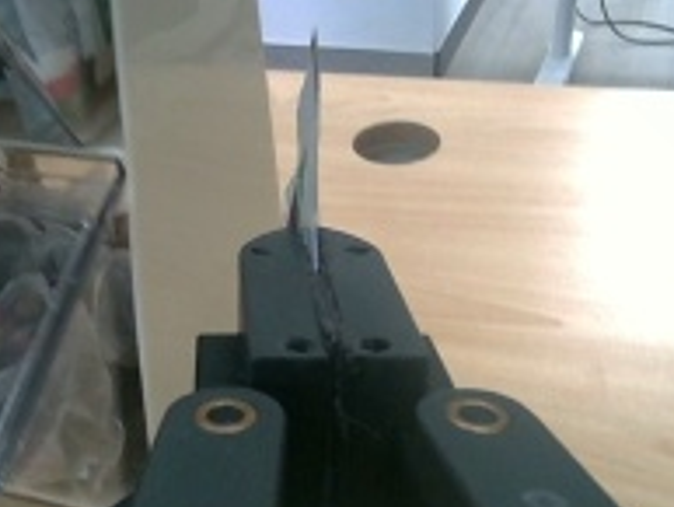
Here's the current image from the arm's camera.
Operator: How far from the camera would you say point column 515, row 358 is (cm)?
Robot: about 31.0 centimetres
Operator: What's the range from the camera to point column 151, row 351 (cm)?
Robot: about 22.9 centimetres
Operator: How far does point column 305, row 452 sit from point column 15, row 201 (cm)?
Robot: about 21.0 centimetres
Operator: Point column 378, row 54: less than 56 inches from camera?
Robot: no
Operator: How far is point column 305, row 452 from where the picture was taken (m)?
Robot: about 0.080 metres
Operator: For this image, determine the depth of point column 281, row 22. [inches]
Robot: about 76.4 inches
